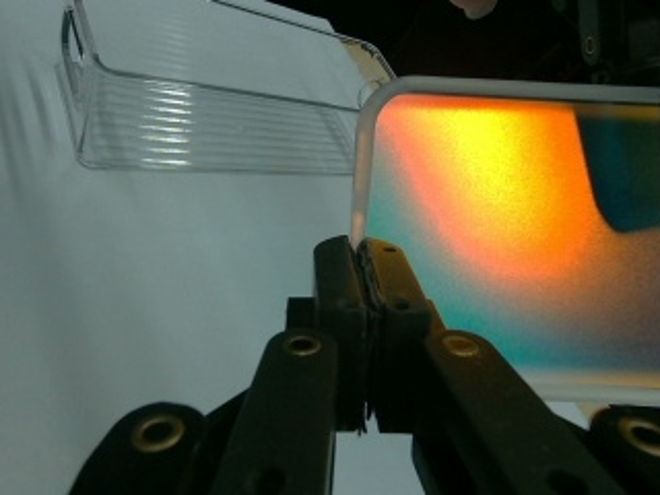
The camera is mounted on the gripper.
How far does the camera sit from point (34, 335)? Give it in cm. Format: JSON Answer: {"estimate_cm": 20.0}
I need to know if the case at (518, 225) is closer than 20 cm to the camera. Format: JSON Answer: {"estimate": true}
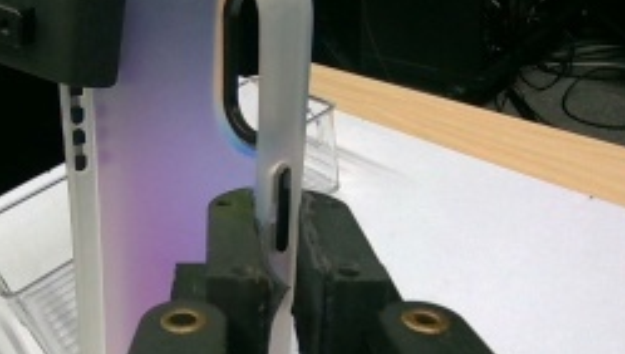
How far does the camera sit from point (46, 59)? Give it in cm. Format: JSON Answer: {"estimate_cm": 11.7}
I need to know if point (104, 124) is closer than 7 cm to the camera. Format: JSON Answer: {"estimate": false}
